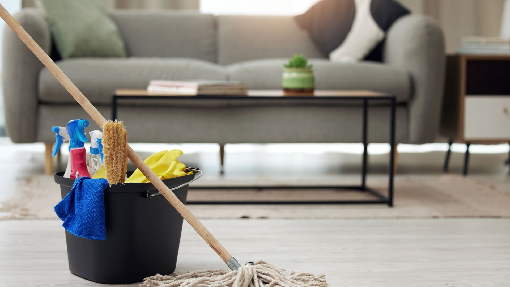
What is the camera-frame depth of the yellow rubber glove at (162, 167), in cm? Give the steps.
Edges: (125, 180), (186, 168)
Physical size across the view ≈ 19.8 cm
Size in pixels = √((186 − 125)² + (180 − 168)²) = 62 px
Focal length ≈ 1200 px
Distance from the camera = focal length × physical size ÷ size in pixels = 1200 × 19.8 ÷ 62 = 383.2 cm
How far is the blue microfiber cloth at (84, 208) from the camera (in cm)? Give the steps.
Edges: (84, 176), (84, 238)
Physical size across the view ≈ 18.9 cm
Size in pixels = 238 − 176 = 62 px
Distance from the camera = focal length × physical size ÷ size in pixels = 1200 × 18.9 ÷ 62 = 365.8 cm
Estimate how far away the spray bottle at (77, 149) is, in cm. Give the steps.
Edges: (77, 119), (79, 177)
Physical size across the view ≈ 18.3 cm
Size in pixels = √((79 − 77)² + (177 − 119)²) = 58 px
Distance from the camera = focal length × physical size ÷ size in pixels = 1200 × 18.3 ÷ 58 = 378.6 cm
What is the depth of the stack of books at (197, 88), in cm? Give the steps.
Edges: (147, 87), (248, 87)
Physical size across the view ≈ 37.8 cm
Size in pixels = 248 − 147 = 101 px
Distance from the camera = focal length × physical size ÷ size in pixels = 1200 × 37.8 ÷ 101 = 449.1 cm
